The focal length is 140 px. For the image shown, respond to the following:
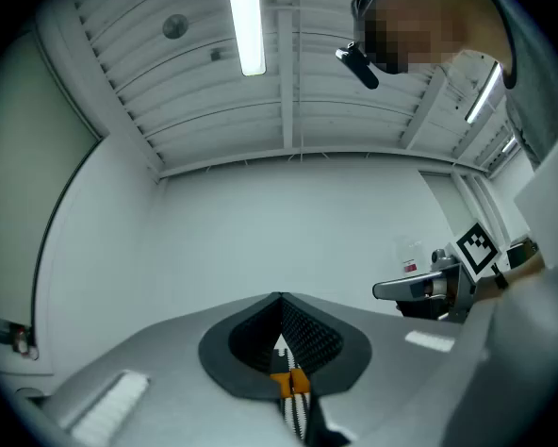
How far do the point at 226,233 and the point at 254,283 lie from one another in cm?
56.3

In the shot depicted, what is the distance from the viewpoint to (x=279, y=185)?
160.0cm

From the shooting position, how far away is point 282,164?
1747 millimetres

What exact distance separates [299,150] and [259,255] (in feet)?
4.284

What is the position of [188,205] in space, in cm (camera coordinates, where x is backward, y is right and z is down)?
(-153.2, -107.7, -22.6)

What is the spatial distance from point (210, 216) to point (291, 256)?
95.7 cm

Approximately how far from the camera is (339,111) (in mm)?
1351

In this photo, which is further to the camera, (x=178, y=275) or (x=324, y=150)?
(x=324, y=150)

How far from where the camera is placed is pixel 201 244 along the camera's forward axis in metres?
1.310

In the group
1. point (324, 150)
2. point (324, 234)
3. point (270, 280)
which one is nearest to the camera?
point (270, 280)

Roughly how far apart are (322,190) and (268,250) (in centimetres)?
90.7

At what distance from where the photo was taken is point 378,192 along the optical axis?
1525 millimetres

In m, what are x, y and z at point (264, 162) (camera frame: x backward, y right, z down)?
(-1.775, -0.190, -0.797)

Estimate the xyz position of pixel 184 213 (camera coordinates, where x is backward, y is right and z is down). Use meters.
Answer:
(-1.479, -1.105, -0.121)

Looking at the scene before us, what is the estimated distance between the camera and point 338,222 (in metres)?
1.372

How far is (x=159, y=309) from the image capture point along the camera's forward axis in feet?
3.275

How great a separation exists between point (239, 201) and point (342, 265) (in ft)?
4.018

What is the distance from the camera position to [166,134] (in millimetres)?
1299

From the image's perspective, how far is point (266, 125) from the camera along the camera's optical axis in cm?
147.7

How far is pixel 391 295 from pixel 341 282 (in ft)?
3.666

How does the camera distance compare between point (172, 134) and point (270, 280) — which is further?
point (172, 134)

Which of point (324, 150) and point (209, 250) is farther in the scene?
point (324, 150)

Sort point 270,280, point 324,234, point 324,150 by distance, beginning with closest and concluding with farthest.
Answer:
1. point 270,280
2. point 324,234
3. point 324,150
